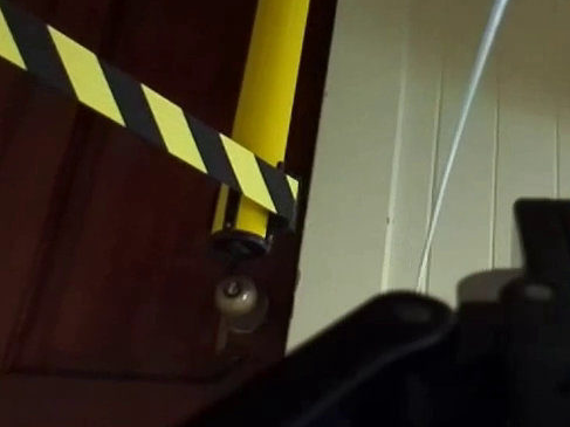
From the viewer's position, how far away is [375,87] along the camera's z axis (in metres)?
1.264

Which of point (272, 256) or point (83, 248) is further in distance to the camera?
point (83, 248)

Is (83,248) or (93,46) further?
(93,46)

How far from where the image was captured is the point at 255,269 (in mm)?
1120

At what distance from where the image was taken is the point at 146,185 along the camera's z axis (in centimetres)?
130.1

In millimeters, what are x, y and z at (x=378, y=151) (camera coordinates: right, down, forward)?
(134, -88, 1213)

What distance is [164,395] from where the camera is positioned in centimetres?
113.8

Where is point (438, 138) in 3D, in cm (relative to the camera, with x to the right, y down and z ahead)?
(21.8, -10.6, 120.0)

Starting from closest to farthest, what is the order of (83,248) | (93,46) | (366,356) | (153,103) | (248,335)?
(366,356) < (153,103) < (248,335) < (83,248) < (93,46)

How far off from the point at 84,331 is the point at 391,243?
42.8cm

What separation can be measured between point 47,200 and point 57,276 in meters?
0.132

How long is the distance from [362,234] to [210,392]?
0.280 m

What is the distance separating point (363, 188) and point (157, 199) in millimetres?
306

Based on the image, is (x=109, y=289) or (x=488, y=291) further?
(x=109, y=289)

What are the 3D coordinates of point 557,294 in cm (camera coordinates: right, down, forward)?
(4.0, 1.2, 12.5)

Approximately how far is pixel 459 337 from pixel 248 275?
38.75 inches

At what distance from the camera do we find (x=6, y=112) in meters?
1.437

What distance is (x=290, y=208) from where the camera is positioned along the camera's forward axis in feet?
3.039

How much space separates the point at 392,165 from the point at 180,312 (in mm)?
349

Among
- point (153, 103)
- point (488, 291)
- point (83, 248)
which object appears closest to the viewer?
point (488, 291)

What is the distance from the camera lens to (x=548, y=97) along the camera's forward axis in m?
1.185

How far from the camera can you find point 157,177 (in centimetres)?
130.3

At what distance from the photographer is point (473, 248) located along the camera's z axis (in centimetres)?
111.6
